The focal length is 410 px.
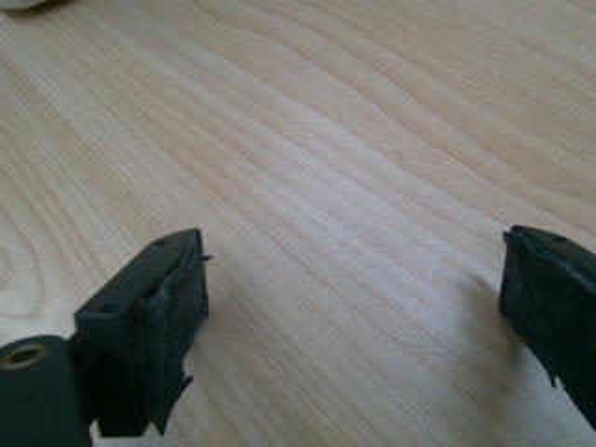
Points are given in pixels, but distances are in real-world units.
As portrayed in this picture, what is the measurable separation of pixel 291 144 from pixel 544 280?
83 mm

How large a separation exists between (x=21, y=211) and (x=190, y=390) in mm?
75

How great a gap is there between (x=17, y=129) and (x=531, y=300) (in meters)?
0.158

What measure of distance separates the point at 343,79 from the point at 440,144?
4.3 cm

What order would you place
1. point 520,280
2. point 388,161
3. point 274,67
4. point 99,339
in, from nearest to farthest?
point 99,339, point 520,280, point 388,161, point 274,67

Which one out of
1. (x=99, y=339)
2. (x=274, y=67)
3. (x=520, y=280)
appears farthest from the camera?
(x=274, y=67)

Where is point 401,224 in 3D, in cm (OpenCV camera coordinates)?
(3.0, 0.0, 11.5)

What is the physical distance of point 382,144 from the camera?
12.9 centimetres

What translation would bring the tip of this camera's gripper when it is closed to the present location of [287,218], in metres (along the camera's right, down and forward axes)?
(-0.018, -0.008, 0.006)

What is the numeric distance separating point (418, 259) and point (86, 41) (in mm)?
148

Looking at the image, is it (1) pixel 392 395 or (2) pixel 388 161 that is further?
(2) pixel 388 161

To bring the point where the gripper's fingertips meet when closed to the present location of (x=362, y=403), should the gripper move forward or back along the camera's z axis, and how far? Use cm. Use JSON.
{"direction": "back", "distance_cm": 1.8}

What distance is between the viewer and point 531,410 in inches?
3.56

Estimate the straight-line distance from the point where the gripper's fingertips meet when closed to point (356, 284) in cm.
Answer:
1.1

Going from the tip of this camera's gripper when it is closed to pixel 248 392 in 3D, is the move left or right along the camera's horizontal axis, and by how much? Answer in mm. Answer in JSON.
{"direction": "left", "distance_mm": 26}

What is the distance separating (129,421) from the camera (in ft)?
0.210

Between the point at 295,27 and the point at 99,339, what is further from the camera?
the point at 295,27

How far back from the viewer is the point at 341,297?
106 millimetres

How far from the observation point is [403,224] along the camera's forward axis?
115 mm

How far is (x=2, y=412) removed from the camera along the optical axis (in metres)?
0.048

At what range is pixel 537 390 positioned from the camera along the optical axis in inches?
3.64

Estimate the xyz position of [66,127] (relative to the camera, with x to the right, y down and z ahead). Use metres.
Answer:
(-0.077, -0.032, 0.138)

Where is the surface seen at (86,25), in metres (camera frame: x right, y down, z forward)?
(-0.084, -0.079, 0.164)

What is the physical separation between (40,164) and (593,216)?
169 millimetres

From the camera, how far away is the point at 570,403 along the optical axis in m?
0.091

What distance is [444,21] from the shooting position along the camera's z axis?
0.159 meters

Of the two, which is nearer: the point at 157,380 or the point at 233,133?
the point at 157,380
